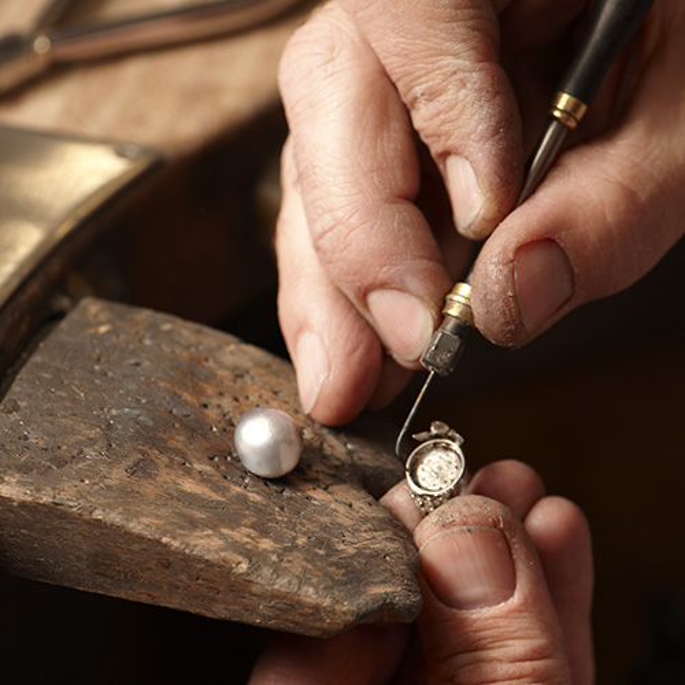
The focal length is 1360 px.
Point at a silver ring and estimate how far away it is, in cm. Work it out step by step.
Pixel: (436, 467)
Opposite edges: (428, 513), (444, 424)
Size in the image = √((444 - 428)² + (513 - 424)²) = 90 px
Real size ≈ 1.7 cm
Distance = focal length · real size / size in the image = 1360 · 1.7 / 90 = 25.7 cm
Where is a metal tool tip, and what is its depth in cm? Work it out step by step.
Pixel: (410, 419)
Opposite edges: (397, 458), (430, 371)
Size in the image = √((430 - 397)² + (458 - 371)²) = 93 px
Real size ≈ 1.8 cm
Distance = focal length · real size / size in the image = 1360 · 1.8 / 93 = 26.3 cm
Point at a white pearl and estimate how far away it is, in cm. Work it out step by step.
Pixel: (267, 441)
Opposite edges: (251, 410), (284, 474)
Size in the image = √((284 - 251)² + (474 - 410)²) = 72 px
Real size ≈ 1.3 cm
Distance = focal length · real size / size in the image = 1360 · 1.3 / 72 = 24.6 cm
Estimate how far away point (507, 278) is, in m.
0.246
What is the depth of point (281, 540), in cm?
22.7
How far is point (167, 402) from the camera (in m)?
0.249
